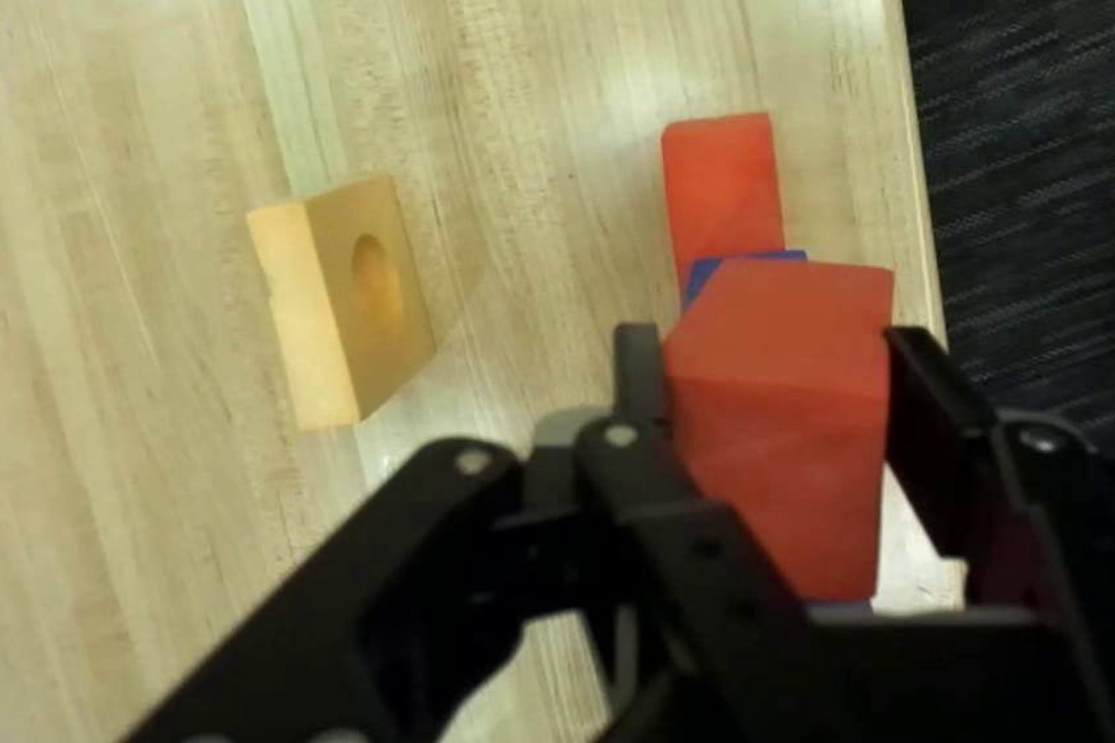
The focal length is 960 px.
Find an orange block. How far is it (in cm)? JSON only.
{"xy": [324, 336], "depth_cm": 30.6}
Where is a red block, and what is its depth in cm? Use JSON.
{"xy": [780, 452], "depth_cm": 15.7}
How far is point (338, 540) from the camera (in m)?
0.102
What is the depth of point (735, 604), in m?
0.087
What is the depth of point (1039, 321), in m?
1.329
